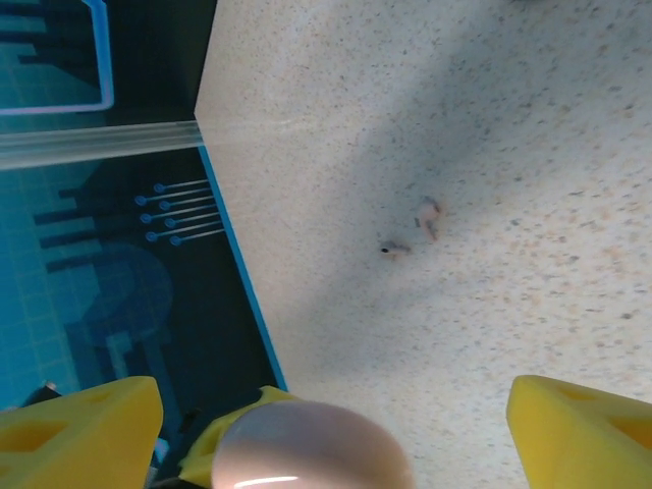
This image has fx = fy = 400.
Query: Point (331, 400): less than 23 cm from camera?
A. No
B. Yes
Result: A
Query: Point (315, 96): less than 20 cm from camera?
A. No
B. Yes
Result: A
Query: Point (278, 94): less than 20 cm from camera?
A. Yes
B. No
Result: B
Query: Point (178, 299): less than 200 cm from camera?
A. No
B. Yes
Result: B
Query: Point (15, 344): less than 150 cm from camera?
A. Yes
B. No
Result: A
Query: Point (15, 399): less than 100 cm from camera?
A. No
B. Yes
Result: B
